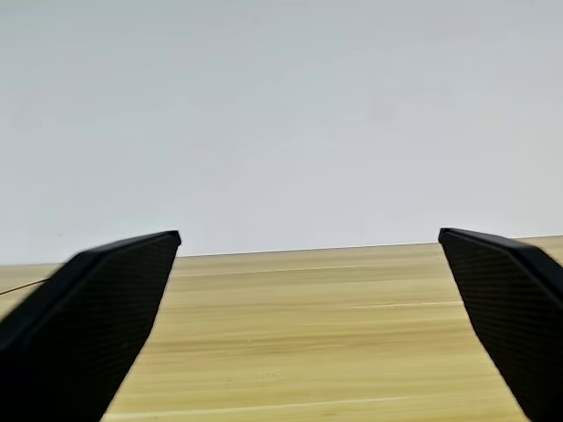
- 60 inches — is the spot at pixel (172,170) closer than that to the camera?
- Yep.
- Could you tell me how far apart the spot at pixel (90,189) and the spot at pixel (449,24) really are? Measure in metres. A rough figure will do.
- 0.94 metres.
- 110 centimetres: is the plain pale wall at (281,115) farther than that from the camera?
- Nope.
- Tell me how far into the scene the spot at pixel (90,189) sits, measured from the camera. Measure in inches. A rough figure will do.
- 27 inches.
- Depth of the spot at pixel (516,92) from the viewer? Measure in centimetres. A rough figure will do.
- 62 centimetres.
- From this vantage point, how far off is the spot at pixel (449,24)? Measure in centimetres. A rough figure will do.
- 58 centimetres.
